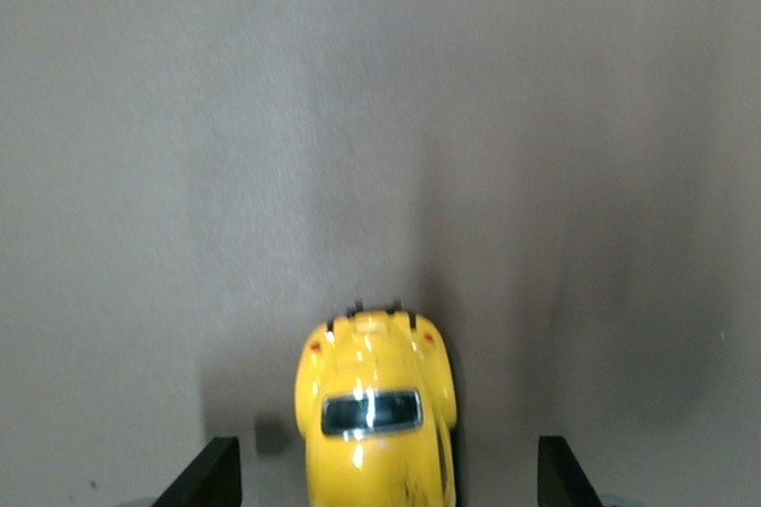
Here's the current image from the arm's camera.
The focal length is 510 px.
[request] In gripper coordinates, how is the car located at <381, 438> offset from the fingertips? Give it in centimeters.
[reply] left: 0.0 cm, up: 1.9 cm, back: 3.4 cm
